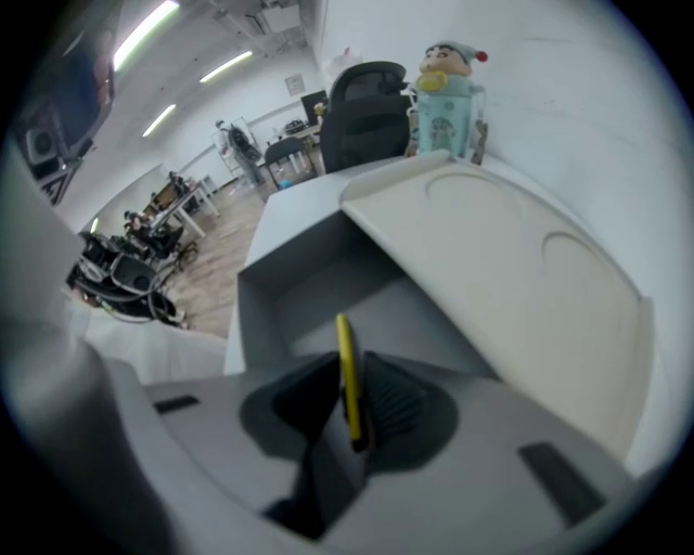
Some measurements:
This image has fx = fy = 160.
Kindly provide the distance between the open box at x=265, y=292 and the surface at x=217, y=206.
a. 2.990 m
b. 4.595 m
b.
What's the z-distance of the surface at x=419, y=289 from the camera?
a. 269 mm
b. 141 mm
b.
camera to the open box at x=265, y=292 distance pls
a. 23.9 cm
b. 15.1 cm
b.
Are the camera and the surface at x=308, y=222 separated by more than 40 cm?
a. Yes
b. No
b.
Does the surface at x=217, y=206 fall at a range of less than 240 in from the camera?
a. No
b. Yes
b.
